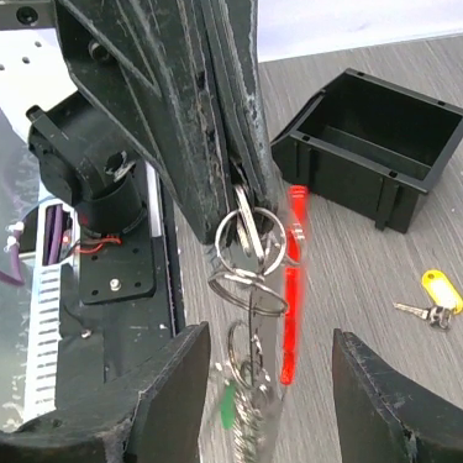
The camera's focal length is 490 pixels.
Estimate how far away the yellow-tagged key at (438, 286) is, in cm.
45.2
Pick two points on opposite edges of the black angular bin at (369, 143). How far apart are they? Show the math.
Real size: about 13.1 cm
Opposite edges: (335, 202), (396, 86)
Size in pixels = sqrt((396 - 335)^2 + (202 - 86)^2) = 131 px
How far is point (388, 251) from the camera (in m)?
0.475
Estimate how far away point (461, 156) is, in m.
0.539
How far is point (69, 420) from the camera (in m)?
0.077
